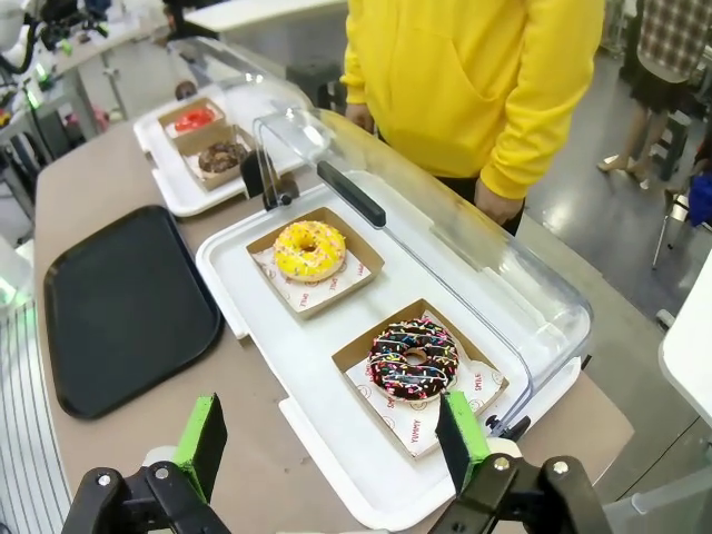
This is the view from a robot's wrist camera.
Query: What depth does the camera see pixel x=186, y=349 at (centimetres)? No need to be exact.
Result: It's roughly 46 cm from the lens.
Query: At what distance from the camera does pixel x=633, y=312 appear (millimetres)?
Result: 1422 mm.
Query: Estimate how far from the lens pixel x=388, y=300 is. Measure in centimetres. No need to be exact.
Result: Estimated at 49 cm.
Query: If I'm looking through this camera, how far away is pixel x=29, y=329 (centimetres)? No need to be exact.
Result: Estimated at 63 cm.
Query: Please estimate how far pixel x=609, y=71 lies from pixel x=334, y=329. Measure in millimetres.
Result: Just about 4208 mm.
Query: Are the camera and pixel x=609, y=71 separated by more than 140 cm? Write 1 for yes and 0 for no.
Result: 1
